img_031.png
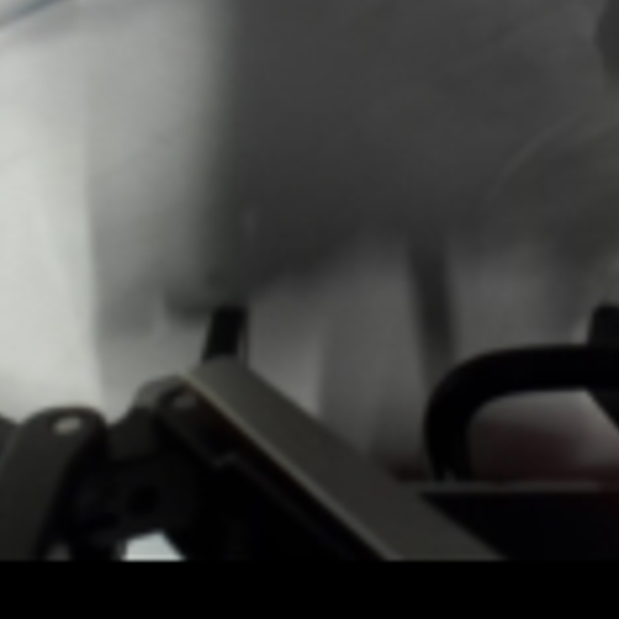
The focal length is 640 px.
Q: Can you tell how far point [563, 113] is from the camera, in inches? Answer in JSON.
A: {"value_in": 5.1}
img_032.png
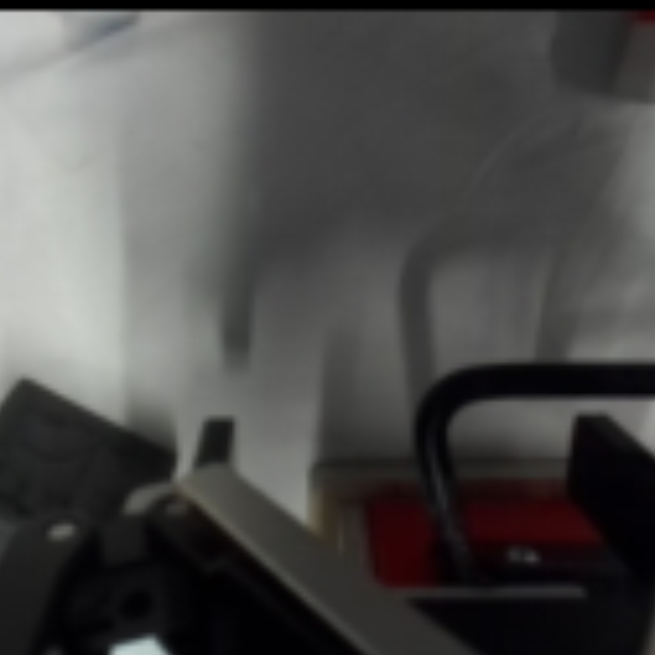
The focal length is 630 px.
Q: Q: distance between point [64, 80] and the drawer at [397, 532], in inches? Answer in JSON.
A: {"value_in": 6.1}
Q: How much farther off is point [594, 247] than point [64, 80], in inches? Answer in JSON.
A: {"value_in": 1.0}
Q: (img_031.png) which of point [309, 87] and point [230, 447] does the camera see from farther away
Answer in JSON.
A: {"value": "point [309, 87]"}
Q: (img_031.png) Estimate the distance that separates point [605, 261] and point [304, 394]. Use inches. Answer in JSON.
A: {"value_in": 3.1}
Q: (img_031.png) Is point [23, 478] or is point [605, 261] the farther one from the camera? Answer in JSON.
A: {"value": "point [605, 261]"}
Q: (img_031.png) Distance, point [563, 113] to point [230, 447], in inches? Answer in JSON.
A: {"value_in": 3.7}
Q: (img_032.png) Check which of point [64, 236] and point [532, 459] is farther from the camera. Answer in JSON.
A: {"value": "point [532, 459]"}
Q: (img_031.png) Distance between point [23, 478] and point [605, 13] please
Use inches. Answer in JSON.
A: {"value_in": 5.1}
